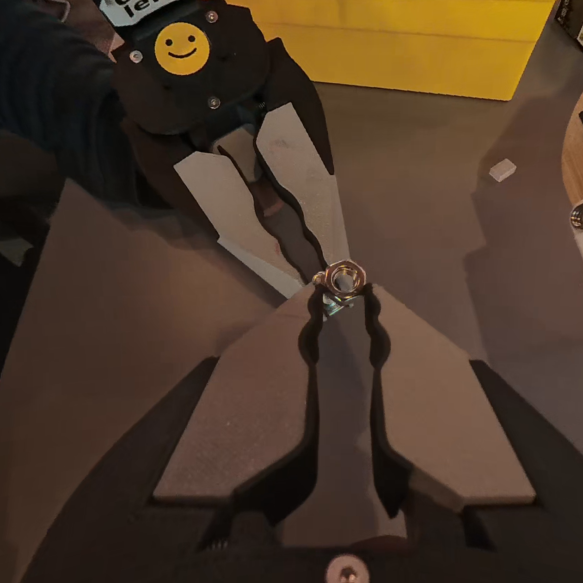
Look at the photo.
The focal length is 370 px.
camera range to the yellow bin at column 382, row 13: 272 millimetres
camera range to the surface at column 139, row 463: 72 millimetres
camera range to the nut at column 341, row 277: 153 millimetres
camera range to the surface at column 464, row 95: 303 millimetres
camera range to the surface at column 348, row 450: 215 millimetres
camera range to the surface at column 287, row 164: 187 millimetres
